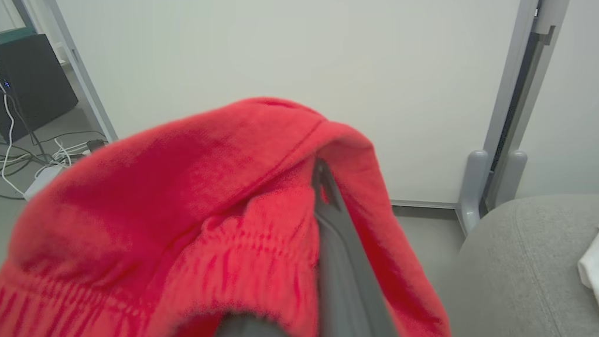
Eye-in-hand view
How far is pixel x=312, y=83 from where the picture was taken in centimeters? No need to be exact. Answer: 61 cm
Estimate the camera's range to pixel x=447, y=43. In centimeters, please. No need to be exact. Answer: 51 cm
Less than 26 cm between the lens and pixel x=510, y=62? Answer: No
